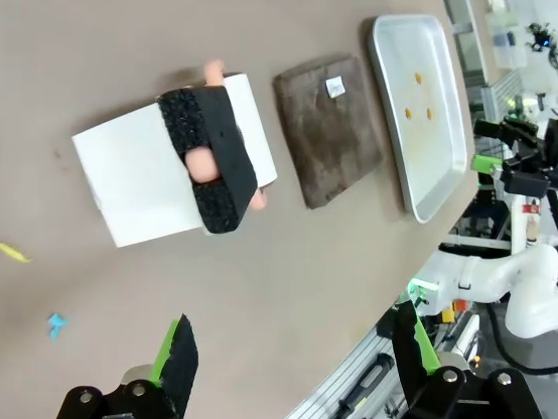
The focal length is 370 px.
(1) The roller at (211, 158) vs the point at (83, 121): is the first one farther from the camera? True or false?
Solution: false
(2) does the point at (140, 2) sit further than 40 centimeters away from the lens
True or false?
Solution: false
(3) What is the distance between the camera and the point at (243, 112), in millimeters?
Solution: Approximately 308 millimeters.
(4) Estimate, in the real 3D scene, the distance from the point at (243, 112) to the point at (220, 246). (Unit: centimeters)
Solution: Estimated: 13.8 centimeters.
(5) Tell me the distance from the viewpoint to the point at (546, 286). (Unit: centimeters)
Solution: Approximately 66.8 centimeters.
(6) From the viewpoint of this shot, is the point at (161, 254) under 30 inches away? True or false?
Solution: true
